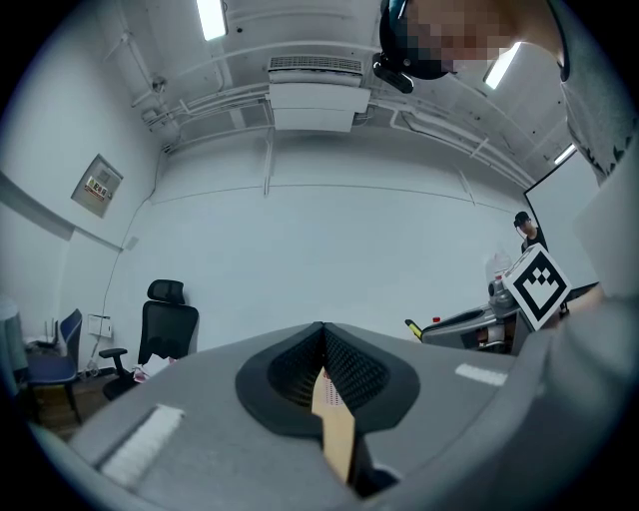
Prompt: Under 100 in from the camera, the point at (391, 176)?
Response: Yes

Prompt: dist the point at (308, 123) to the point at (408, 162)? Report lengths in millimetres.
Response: 1241 mm

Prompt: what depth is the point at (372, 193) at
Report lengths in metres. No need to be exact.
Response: 1.31 m

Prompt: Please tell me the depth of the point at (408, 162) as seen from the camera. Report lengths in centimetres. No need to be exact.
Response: 150 cm

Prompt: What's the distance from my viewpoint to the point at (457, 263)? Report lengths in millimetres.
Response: 1128 mm

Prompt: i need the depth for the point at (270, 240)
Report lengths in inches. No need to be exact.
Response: 44 in

